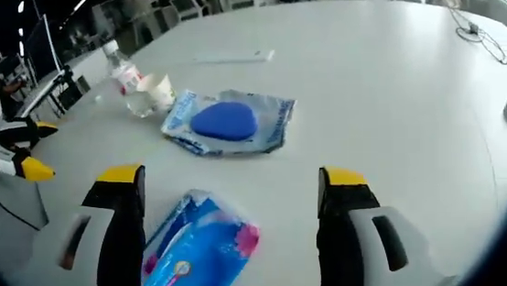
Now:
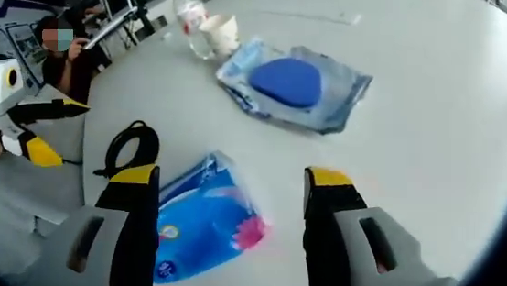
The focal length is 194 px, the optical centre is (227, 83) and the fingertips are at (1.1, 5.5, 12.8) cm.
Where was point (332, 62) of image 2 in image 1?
[258, 97]
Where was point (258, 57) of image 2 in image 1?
[193, 107]
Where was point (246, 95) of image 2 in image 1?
[194, 141]
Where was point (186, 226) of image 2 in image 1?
[195, 258]
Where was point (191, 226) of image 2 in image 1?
[199, 256]
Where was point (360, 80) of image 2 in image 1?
[285, 105]
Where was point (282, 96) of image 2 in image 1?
[225, 134]
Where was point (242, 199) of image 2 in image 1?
[229, 217]
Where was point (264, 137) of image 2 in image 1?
[221, 170]
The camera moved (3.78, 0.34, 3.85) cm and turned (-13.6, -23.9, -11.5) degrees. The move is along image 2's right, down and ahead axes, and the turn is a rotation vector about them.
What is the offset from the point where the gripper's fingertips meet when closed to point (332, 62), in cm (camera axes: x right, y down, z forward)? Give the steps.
In image 1: (258, 97)
Lens distortion: too large to triangulate
Depth by eye ≈ 23.5 cm
Right of the camera ≈ 14.2 cm
Down from the camera ≈ -2.8 cm
Offset = (right, down, depth) − fingertips = (14.2, -2.8, 23.5) − (1.1, 5.5, 12.8) = (13.1, -8.3, 10.7) cm
Would closing now pinch that exact spot? no
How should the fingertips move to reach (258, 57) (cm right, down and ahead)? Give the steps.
In image 1: (193, 107)
Lens distortion: too large to triangulate
Depth by eye ≈ 31.3 cm
Right of the camera = (x − centre x) × depth / focal length = (258 − 227) × 31.3 / 194 = 5.0 cm
Down from the camera = (y − centre y) × depth / focal length = (57 − 83) × 31.3 / 194 = -4.2 cm
Offset = (right, down, depth) − fingertips = (5.0, -4.2, 31.3) − (1.1, 5.5, 12.8) = (3.9, -9.7, 18.5) cm
Would closing now pinch that exact spot? no
